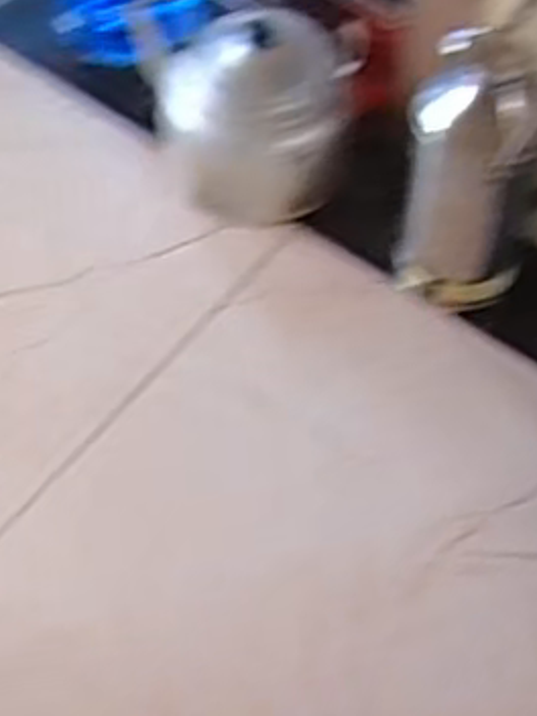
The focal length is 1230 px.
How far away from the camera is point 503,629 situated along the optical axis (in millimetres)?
1336

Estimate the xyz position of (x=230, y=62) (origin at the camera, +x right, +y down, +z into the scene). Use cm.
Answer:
(-4.6, -36.3, 151.9)

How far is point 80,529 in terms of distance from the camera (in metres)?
1.381

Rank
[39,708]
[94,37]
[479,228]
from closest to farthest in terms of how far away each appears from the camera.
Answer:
[39,708]
[479,228]
[94,37]

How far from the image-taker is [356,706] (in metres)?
1.312

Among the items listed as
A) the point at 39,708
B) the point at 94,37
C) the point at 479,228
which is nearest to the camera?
the point at 39,708

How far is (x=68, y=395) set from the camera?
4.843 ft

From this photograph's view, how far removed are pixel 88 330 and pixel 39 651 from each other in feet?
1.364

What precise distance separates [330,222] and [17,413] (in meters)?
0.558

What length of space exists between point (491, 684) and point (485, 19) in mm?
737

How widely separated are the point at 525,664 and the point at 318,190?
64.9cm

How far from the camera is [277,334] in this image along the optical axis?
154.6cm

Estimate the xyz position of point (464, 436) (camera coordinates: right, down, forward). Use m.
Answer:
(0.233, 0.093, 1.452)

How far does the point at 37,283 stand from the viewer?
1.547 meters

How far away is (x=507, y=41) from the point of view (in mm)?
1308

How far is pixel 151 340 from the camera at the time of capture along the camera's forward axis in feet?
5.043

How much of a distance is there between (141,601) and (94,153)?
1.914 feet

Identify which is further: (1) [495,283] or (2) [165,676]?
(1) [495,283]

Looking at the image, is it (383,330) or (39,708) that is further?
(383,330)

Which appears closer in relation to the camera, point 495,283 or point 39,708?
point 39,708

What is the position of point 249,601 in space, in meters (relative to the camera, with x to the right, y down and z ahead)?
(-0.021, 0.268, 1.359)

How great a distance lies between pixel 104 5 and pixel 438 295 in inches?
24.84

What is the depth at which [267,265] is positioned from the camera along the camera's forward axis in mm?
1588
